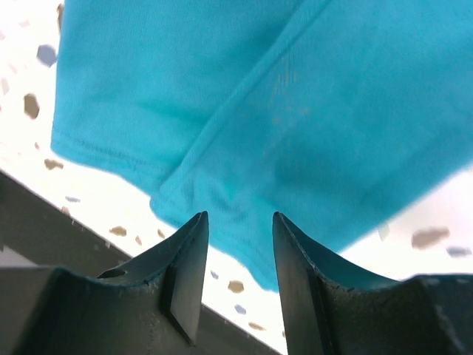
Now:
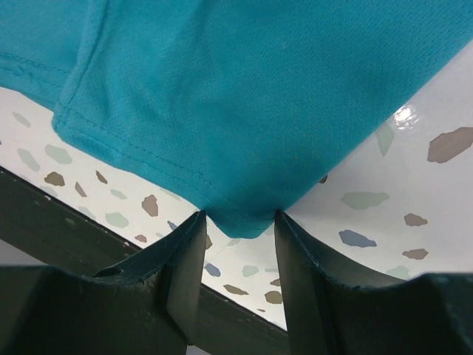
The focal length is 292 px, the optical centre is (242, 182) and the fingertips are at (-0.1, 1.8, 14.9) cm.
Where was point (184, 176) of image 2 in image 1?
[237, 244]
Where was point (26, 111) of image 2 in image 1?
[119, 188]
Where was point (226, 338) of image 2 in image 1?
out of view
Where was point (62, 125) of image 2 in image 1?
[160, 208]
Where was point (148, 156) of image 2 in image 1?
[214, 229]
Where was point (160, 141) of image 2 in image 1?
[224, 220]
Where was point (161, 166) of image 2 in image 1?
[221, 237]
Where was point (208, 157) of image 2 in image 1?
[255, 231]
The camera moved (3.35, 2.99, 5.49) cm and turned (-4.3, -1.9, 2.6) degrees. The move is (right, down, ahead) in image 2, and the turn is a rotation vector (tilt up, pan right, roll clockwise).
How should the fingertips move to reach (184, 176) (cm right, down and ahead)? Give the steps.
In image 1: (237, 244)
Lens distortion: small
Corrected for the turn = (237, 244) rotated by (4.3, 1.9, -2.6) degrees = (249, 221)
Disparity in x = 249 - 184 = 65 px
Pixels from centre = 249 - 242 = 7 px
Depth = (focal length · move right - pixels from centre · move ahead) / disparity = (292 · 3.35 - 7 · 5.49) / 65 = (978.2 - 38.43) / 65 = 939.77 / 65 = 14.5 cm
Right of the camera = (x - centre x) · depth / focal length = (184 - 242) · 14.5 / 292 = -2.9 cm
Down from the camera = (y - centre y) · depth / focal length = (176 - 182) · 14.5 / 292 = -0.3 cm
From the fingertips = (right, down, depth) - fingertips = (-2.9, -0.3, 14.5) - (-0.1, 1.8, 14.9) = (-2.8, -2.1, -0.4) cm
Between the fingers? maybe
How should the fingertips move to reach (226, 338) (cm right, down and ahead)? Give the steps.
In image 1: out of view, so can't triangulate
Estimated depth ≈ 27.7 cm
Right of the camera ≈ -1.5 cm
Down from the camera ≈ 15.0 cm
From the fingertips = (right, down, depth) - fingertips = (-1.5, 15.0, 27.7) - (-0.1, 1.8, 14.9) = (-1.4, 13.2, 12.8) cm
Between the fingers? no
